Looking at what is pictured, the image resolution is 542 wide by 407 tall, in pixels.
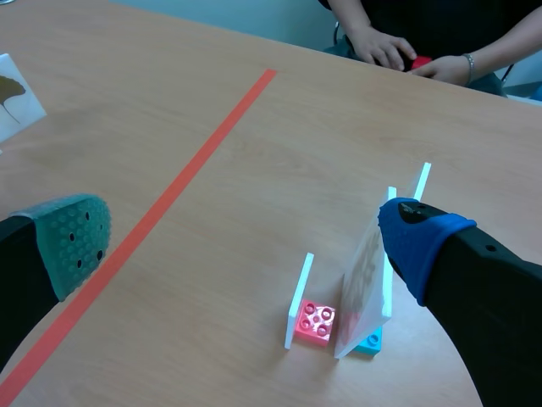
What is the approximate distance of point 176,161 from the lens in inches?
17.78

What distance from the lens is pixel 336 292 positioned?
345 millimetres

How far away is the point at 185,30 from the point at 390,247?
70.4cm

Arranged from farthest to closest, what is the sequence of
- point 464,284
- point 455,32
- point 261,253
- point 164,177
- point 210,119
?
1. point 455,32
2. point 210,119
3. point 164,177
4. point 261,253
5. point 464,284

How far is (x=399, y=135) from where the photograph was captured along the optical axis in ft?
1.602

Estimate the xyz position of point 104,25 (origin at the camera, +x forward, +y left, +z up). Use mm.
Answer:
(680, 357, 368)

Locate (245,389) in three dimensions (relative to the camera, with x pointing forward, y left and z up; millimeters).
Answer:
(291, 28, -166)

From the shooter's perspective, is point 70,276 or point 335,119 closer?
point 70,276

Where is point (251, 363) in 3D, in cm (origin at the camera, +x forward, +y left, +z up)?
(30.4, 2.3, -14.9)

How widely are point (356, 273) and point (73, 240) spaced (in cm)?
24.0

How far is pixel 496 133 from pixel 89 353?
59.5cm

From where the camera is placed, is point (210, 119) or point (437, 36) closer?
point (210, 119)

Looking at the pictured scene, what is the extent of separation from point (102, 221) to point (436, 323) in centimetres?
33.0

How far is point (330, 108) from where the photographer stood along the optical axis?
0.523 metres

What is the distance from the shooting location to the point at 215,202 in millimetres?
412

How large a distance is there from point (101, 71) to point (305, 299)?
533 mm

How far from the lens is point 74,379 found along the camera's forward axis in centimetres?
29.3

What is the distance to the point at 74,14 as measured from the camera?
70.5cm

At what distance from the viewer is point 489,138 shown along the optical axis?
48.7 centimetres

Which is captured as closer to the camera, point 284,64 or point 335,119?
point 335,119

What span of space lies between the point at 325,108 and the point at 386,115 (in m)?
0.095

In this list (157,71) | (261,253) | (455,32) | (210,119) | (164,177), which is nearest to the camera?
(261,253)

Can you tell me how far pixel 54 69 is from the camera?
0.581 m
